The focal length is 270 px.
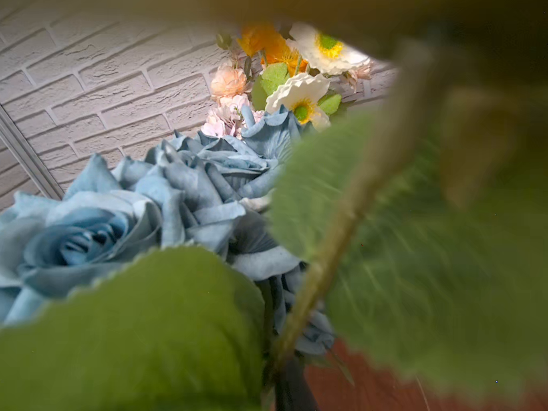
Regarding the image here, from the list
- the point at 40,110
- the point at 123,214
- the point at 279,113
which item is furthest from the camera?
the point at 40,110

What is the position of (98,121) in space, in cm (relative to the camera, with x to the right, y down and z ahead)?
(-45.6, -20.4, 67.3)

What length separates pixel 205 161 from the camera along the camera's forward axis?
5.34 inches

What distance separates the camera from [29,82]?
64.3 cm

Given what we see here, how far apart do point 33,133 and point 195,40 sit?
56.4cm

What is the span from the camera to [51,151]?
74.6 centimetres

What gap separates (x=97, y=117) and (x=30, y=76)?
0.176 meters

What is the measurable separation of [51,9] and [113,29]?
5.45 inches

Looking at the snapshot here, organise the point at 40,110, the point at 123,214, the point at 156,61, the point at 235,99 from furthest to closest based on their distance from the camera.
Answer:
the point at 40,110, the point at 156,61, the point at 235,99, the point at 123,214

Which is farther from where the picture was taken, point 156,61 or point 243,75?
point 156,61

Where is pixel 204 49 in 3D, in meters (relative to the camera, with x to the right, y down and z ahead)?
(-0.144, -0.301, 0.547)

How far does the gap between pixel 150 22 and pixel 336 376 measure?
2.258ft

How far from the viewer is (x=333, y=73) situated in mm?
185

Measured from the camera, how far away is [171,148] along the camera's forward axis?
0.133 meters

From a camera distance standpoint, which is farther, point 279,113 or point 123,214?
point 279,113

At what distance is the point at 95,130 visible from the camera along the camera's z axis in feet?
2.262

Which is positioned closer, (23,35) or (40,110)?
(23,35)

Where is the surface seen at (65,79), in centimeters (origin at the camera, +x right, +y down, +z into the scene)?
(-50.6, -28.7, 62.4)

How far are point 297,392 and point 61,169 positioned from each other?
0.971m

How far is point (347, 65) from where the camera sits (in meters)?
0.185

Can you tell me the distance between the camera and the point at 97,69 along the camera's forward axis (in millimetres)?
600

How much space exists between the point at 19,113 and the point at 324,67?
90.4 centimetres

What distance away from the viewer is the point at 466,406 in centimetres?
34.1
